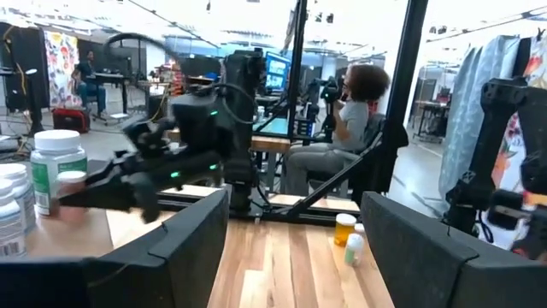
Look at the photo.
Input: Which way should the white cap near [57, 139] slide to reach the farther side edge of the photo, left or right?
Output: right
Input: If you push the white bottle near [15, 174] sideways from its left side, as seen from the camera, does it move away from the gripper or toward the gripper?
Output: toward the gripper
